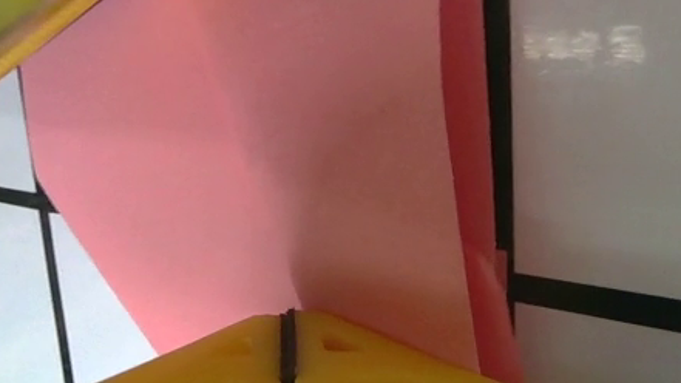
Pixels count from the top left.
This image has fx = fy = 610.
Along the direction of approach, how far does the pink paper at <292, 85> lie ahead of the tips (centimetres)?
Still 1.7 cm.
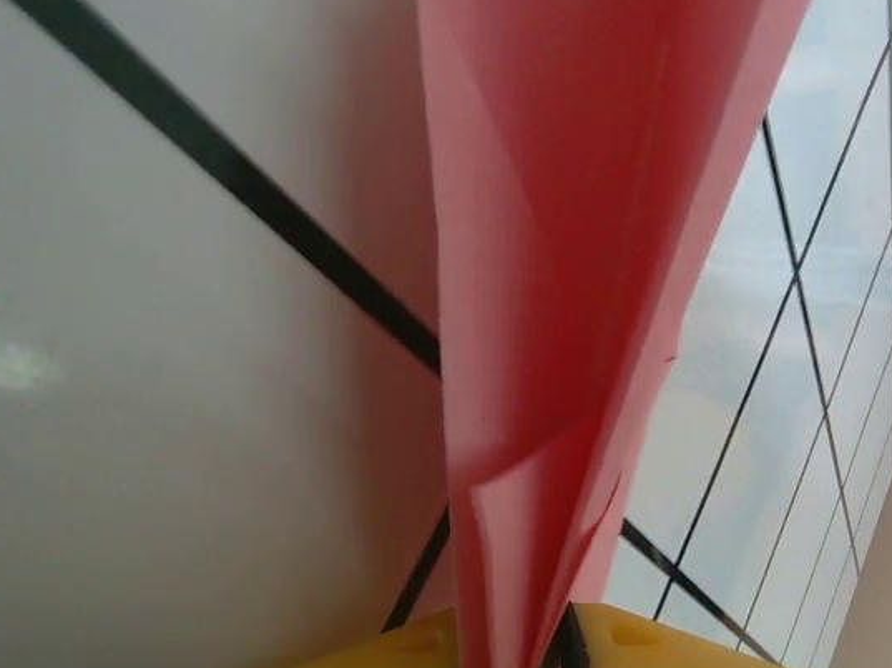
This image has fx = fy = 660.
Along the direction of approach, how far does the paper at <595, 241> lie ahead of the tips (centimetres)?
Still 2.5 cm.
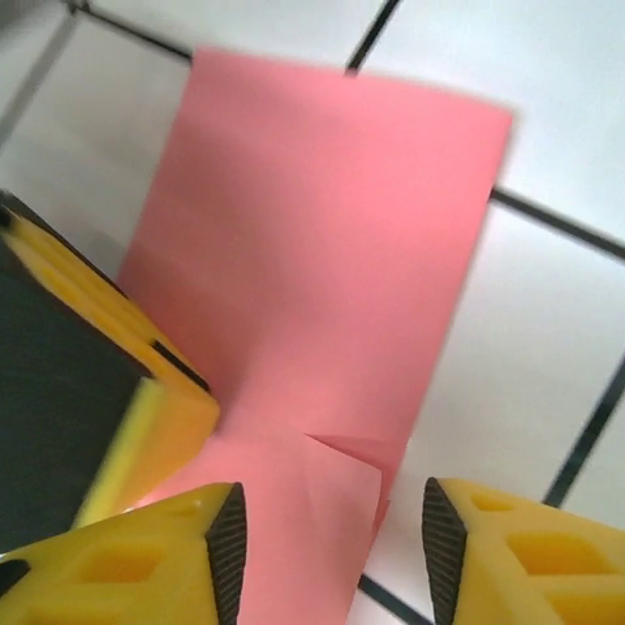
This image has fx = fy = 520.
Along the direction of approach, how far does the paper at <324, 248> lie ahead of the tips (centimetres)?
Still 6.6 cm.
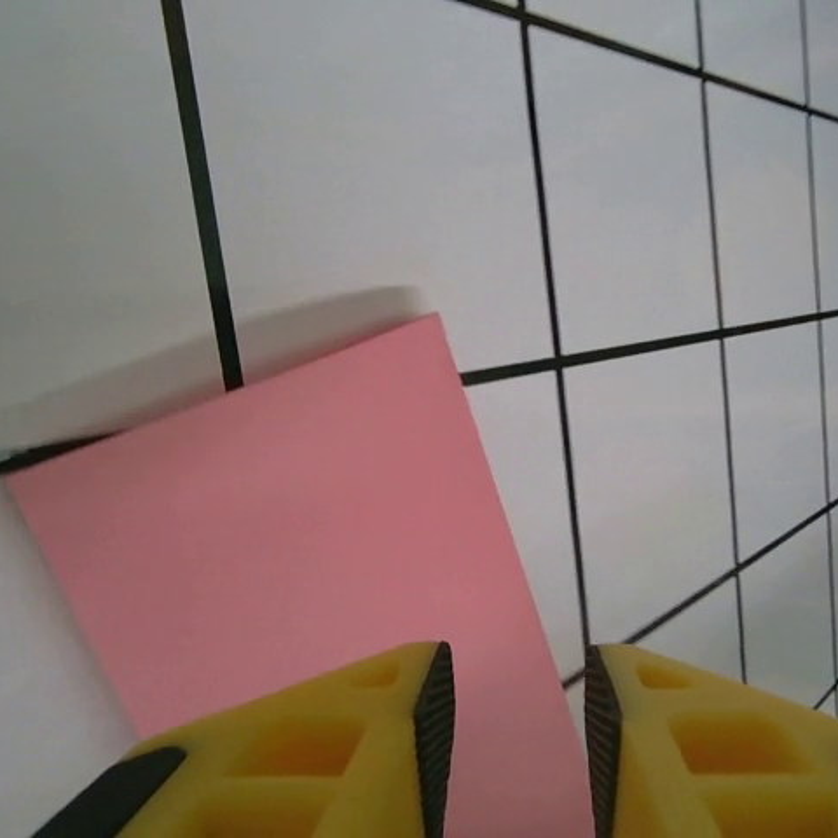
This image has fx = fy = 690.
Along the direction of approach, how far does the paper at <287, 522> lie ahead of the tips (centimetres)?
Still 5.6 cm.
